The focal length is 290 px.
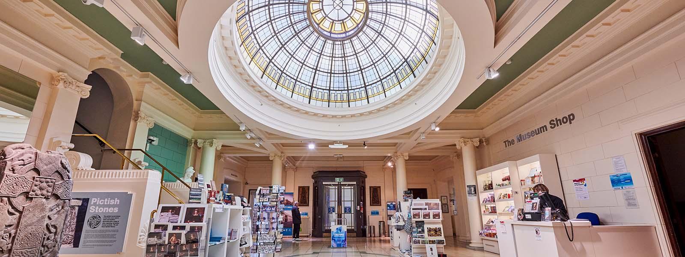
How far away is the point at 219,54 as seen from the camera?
6.54 m

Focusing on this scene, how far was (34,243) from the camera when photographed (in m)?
2.00

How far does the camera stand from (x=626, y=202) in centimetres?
533

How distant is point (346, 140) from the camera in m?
10.5

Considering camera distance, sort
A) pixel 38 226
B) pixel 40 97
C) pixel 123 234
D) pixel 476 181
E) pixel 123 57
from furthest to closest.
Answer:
pixel 476 181 → pixel 123 57 → pixel 40 97 → pixel 123 234 → pixel 38 226

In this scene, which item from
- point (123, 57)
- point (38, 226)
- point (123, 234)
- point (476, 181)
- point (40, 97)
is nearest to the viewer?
point (38, 226)

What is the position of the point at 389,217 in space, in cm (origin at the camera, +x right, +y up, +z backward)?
(221, -417, -1364)

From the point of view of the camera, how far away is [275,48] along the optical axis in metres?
9.85

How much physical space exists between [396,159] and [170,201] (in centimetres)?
907

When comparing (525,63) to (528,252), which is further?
(525,63)

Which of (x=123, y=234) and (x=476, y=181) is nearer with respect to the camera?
(x=123, y=234)

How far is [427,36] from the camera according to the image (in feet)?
27.5

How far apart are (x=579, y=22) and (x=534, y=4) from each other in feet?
6.36

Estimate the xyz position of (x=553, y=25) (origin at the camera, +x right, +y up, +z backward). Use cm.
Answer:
(374, 183, -518)

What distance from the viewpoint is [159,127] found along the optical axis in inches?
328

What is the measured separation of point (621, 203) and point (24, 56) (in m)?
10.5

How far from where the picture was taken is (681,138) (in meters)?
4.77

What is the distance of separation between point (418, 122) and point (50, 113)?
320 inches

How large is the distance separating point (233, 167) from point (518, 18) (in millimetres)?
14543

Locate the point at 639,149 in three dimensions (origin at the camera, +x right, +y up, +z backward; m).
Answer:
(5.21, -0.36, -5.12)

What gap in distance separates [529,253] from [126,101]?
363 inches

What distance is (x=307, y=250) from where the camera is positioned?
379 inches

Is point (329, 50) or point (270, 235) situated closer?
point (270, 235)
